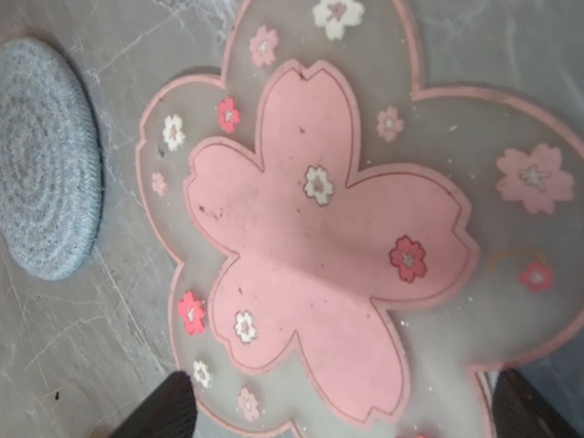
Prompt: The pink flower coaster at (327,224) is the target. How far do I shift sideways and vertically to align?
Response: left 0.3 cm and up 2.2 cm

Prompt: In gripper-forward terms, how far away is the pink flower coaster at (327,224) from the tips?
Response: around 3.5 cm

